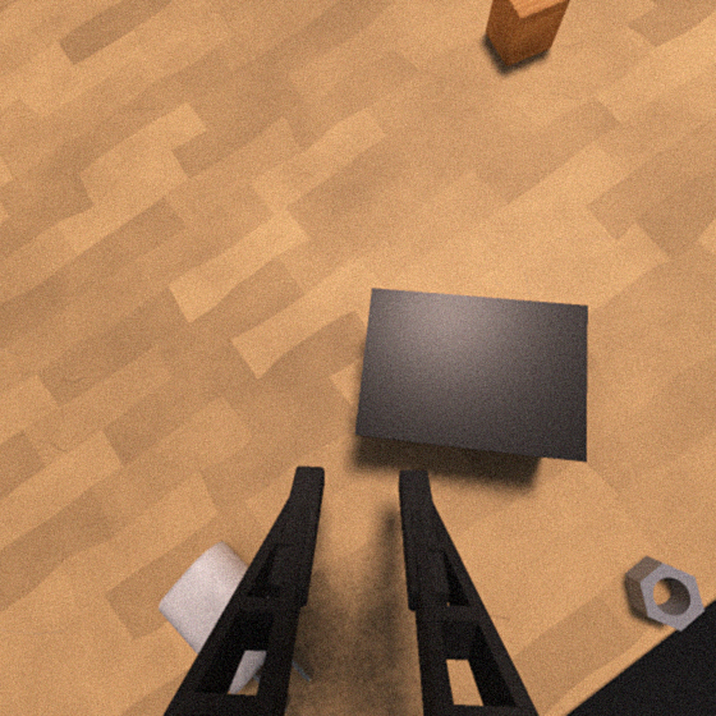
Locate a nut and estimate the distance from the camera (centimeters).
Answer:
(678,600), 15.0 centimeters

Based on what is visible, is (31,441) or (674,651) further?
(674,651)

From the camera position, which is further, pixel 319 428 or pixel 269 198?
pixel 269 198

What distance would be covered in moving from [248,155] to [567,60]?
16.7 cm

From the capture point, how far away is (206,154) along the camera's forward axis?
0.691 ft

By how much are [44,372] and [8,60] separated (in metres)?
0.19

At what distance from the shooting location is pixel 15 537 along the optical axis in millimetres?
179

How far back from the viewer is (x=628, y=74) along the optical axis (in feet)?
0.66

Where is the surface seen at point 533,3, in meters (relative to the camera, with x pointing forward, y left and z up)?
(0.184, -0.079, 0.160)

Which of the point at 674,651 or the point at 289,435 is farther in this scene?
the point at 674,651

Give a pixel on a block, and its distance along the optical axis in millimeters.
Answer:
(476,373), 137 millimeters

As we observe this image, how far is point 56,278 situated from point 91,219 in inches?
1.36

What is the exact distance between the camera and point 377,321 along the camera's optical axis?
14.4 centimetres

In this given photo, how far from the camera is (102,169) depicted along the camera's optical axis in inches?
8.43

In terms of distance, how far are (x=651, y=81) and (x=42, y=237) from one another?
0.31m

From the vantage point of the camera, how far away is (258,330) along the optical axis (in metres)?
0.19

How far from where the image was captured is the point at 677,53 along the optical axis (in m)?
0.20

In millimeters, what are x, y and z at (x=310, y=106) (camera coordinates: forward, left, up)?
(211, 25, 131)

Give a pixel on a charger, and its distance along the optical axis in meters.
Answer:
(206,604), 0.145 meters

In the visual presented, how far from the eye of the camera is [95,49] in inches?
9.09
